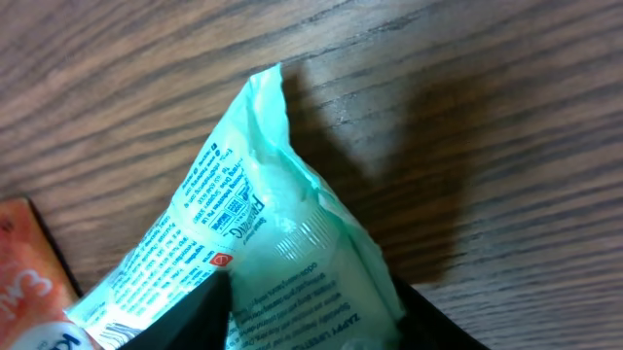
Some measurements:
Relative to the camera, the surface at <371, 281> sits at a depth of 8 centimeters.
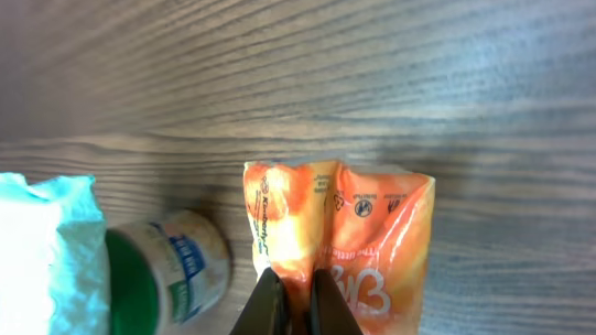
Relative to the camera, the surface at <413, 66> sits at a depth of 17 centimeters.
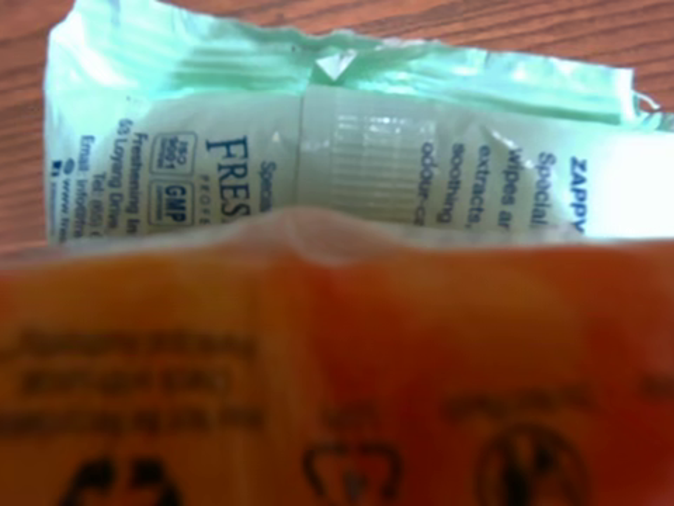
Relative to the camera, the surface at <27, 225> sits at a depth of 22 centimeters.
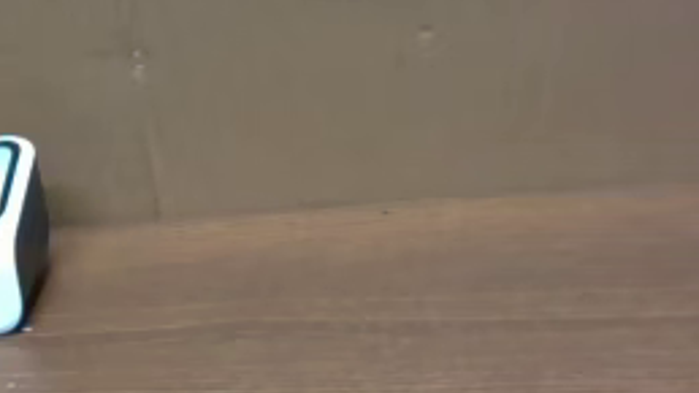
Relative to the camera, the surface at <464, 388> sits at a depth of 43 centimeters.
